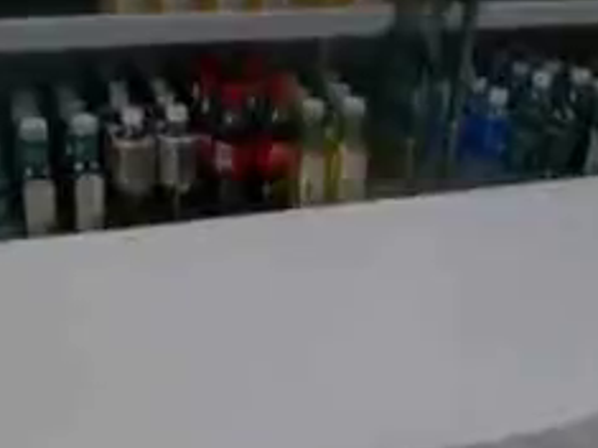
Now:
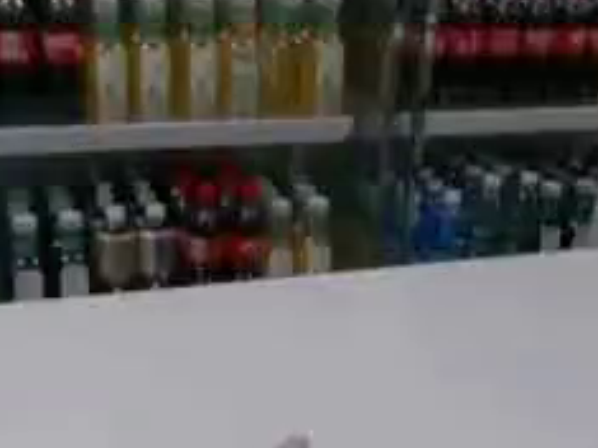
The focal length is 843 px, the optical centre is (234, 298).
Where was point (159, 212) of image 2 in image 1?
[180, 115]
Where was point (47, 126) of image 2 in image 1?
[55, 16]
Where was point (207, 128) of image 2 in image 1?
[235, 19]
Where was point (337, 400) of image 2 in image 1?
[481, 363]
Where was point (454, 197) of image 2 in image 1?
[500, 97]
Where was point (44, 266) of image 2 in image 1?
[55, 176]
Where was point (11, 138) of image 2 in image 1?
[16, 31]
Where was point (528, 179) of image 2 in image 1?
[578, 77]
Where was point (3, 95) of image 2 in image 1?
out of view
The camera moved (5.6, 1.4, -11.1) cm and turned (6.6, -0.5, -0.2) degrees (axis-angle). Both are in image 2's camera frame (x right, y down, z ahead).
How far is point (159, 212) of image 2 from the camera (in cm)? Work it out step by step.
Match in image 1: (180, 115)
Lens distortion: small
Without the rotation = (180, 115) rotated by (-6.6, 0.5, 0.2) degrees = (189, 215)
Disparity in x = 189 - 159 = 30 px
Pixels from centre = 189 - 234 = -45 px
Depth = (focal length * move right - pixels from centre * move ahead) / disparity = (843 * 5.6 - (-45) * (-11.1)) / 30 = (4720.8 - 499.5) / 30 = 4221.3 / 30 = 140.7 cm
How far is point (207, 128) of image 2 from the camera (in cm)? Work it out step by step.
Match in image 1: (235, 19)
Lens distortion: small
Without the rotation = (235, 19) rotated by (-6.6, 0.5, 0.2) degrees = (243, 123)
Disparity in x = 243 - 207 = 36 px
Pixels from centre = 243 - 234 = 9 px
Depth = (focal length * move right - pixels from centre * move ahead) / disparity = (843 * 5.6 - 9 * (-11.1)) / 36 = (4720.8 - (-99.9)) / 36 = 4820.7 / 36 = 133.9 cm
